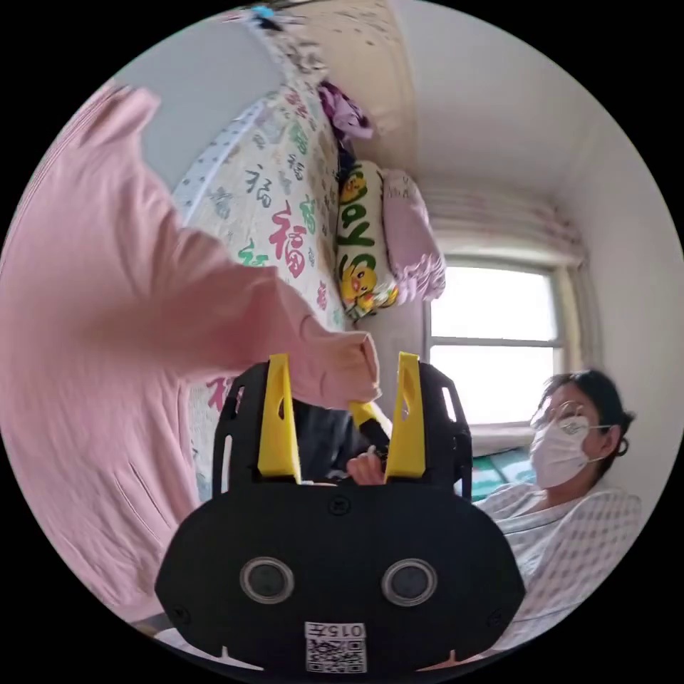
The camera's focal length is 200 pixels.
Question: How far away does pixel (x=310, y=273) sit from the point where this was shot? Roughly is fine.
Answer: 0.73 m from the camera.

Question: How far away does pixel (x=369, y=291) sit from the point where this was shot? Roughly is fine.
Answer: 1.01 m from the camera.

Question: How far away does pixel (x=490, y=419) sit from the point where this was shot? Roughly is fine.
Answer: 1.51 m from the camera.

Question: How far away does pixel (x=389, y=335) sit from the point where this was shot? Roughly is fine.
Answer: 1.56 m from the camera.

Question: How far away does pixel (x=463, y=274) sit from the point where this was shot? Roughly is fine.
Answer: 1.70 m from the camera.

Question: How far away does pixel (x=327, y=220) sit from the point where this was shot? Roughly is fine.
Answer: 0.89 m from the camera.

